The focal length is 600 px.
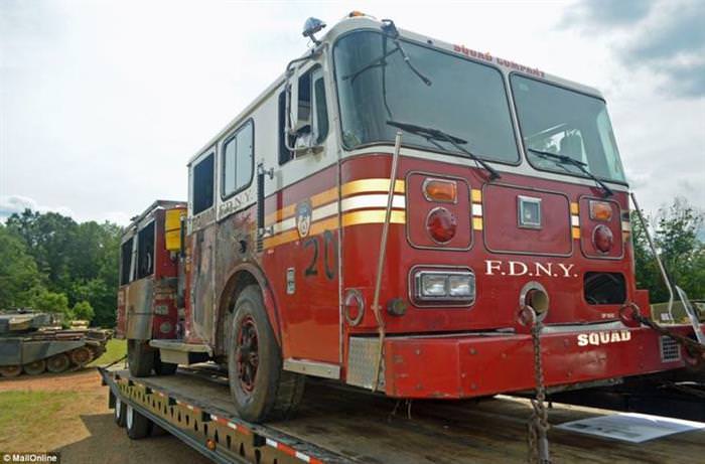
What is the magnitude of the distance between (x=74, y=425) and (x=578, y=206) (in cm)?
923

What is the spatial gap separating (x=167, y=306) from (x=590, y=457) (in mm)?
6034

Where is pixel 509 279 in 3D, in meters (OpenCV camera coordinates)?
(1.01, 0.30, 3.86)

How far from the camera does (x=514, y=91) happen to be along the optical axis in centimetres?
440

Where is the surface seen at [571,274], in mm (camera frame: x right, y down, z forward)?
(1516, 293, 4164)

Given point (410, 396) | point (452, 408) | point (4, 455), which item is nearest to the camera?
point (410, 396)

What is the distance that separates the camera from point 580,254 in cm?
425

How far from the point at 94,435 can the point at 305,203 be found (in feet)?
22.8

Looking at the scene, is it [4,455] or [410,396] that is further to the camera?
[4,455]

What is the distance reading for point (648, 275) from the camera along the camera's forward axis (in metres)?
12.8

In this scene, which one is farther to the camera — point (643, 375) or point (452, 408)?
point (452, 408)

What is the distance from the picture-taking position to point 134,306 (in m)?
8.84

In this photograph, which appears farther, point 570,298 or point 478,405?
point 478,405

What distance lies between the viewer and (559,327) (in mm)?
3822

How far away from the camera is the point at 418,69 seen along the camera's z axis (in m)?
3.96

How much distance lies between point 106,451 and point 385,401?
4.34 m

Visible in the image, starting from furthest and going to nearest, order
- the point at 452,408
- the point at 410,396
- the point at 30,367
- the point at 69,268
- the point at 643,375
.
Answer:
the point at 69,268, the point at 30,367, the point at 452,408, the point at 643,375, the point at 410,396

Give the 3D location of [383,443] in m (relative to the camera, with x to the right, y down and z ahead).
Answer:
(0.20, 1.40, 3.99)

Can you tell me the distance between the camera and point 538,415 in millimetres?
2547

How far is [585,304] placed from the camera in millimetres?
4230

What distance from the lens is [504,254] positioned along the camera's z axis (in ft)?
12.7

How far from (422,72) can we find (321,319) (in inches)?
68.6

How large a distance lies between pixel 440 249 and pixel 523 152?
3.63 feet
